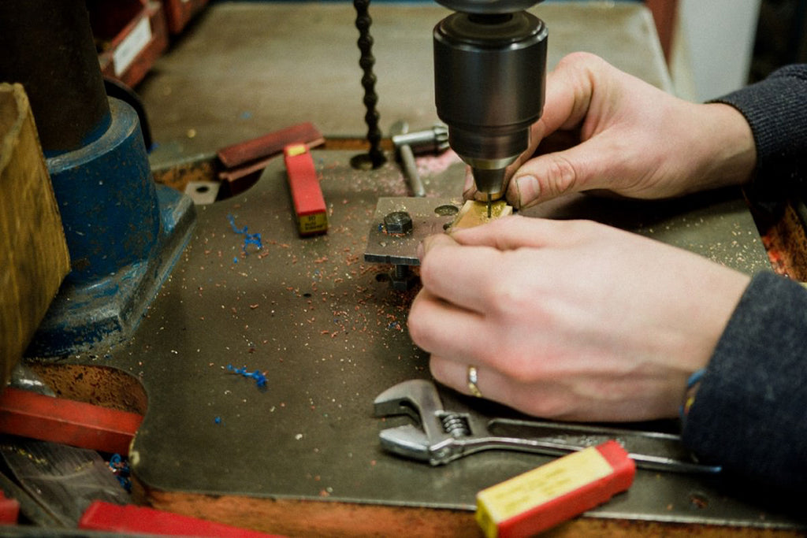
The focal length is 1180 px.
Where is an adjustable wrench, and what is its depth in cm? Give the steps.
Position in the image: (509, 432)
Endpoints: (376, 415), (719, 469)
Size in the image = sqrt((719 - 376)^2 + (469 - 415)^2) = 347 px
True size ≈ 14.9 cm
Depth = focal length * true size / size in the image = 1180 * 14.9 / 347 = 50.7 cm
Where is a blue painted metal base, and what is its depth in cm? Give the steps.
Position in the image: (110, 239)
Endpoints: (89, 347), (135, 113)
Size in the image = sqrt((135 - 89)^2 + (347 - 113)^2) = 238 px
True size ≈ 11.7 cm
Depth = focal length * true size / size in the image = 1180 * 11.7 / 238 = 58.0 cm
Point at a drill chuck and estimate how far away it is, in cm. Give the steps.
Position in the image: (489, 87)
Endpoints: (489, 197), (491, 12)
Size in the image = sqrt((491 - 489)^2 + (197 - 12)^2) = 185 px
True size ≈ 7.8 cm
Depth = focal length * true size / size in the image = 1180 * 7.8 / 185 = 49.8 cm
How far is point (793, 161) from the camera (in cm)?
65.5
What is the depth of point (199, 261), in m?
0.634
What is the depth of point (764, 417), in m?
0.468
